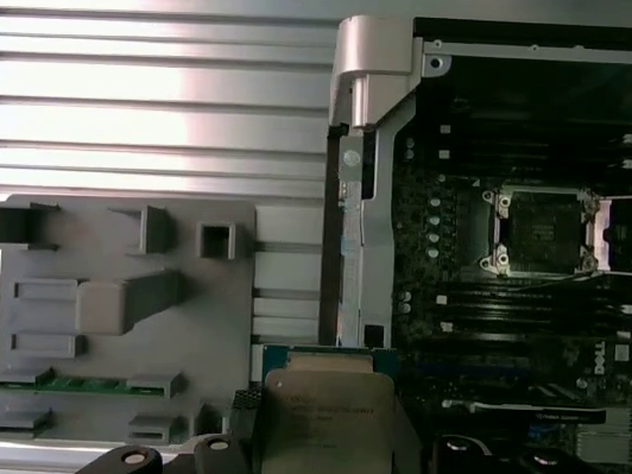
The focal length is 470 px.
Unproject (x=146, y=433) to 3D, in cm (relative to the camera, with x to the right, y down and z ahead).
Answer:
(-13.7, 15.9, 38.0)

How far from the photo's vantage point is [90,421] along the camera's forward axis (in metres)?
0.395

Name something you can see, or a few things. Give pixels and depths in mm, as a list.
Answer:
- motherboard [480,339]: 388 mm
- cpu [326,431]: 154 mm

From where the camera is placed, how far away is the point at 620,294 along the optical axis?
0.391 meters

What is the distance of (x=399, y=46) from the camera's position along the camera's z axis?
23.9 centimetres

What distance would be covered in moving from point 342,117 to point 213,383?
243 millimetres

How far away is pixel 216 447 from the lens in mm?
109

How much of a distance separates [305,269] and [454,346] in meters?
0.137

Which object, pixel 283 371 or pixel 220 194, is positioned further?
pixel 220 194

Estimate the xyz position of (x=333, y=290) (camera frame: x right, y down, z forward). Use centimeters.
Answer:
(1.4, 4.3, 38.8)

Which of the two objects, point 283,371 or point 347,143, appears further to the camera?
point 347,143

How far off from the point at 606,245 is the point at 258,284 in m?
0.283

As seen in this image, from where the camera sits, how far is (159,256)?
0.398 meters

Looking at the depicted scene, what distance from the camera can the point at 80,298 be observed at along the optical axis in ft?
0.851

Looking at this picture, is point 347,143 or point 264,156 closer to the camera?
point 347,143

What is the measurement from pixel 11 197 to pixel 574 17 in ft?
1.699

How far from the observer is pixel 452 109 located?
1.205 ft

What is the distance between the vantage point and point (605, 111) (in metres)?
0.360
